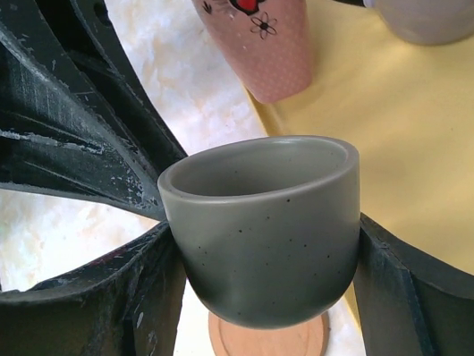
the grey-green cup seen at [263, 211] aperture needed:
6 centimetres
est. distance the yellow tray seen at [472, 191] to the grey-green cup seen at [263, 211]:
17 centimetres
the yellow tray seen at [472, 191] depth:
21 centimetres
